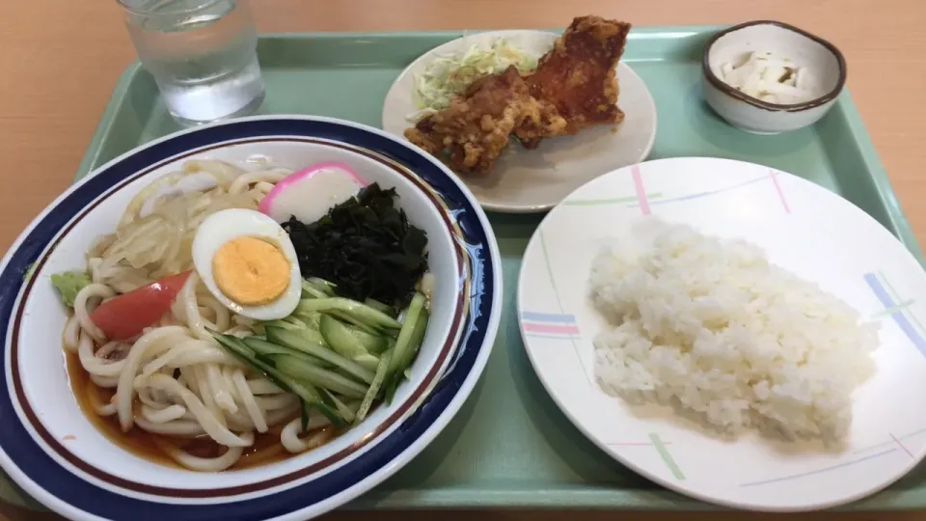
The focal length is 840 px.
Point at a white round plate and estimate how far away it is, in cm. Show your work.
Position in the image: (553, 154)
Edges: (385, 104), (647, 154)
Size in the image = √((647 - 385)² + (154 - 104)²) = 267 px
Actual size ≈ 16.1 cm
Depth = focal length · actual size / size in the image = 840 · 16.1 / 267 = 50.7 cm
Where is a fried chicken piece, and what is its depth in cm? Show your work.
Position in the image: (478, 122)
Edges: (429, 152), (529, 91)
Size in the image = √((529 - 429)² + (152 - 91)²) = 117 px
Actual size ≈ 6.7 cm
Depth = focal length · actual size / size in the image = 840 · 6.7 / 117 = 48.1 cm
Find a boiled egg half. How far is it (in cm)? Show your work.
Position in the image: (248, 263)
Edges: (206, 217), (291, 312)
Size in the image = √((291 - 206)² + (312 - 217)²) = 127 px
Actual size ≈ 6.1 cm
Depth = focal length · actual size / size in the image = 840 · 6.1 / 127 = 40.3 cm
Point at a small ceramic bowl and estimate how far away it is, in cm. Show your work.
Position in the image: (780, 45)
Edges: (703, 72), (844, 78)
Size in the image = √((844 - 703)² + (78 - 72)²) = 141 px
Actual size ≈ 8.7 cm
Depth = focal length · actual size / size in the image = 840 · 8.7 / 141 = 51.8 cm
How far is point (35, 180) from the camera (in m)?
0.514
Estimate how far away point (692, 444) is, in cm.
37.1
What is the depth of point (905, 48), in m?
0.590
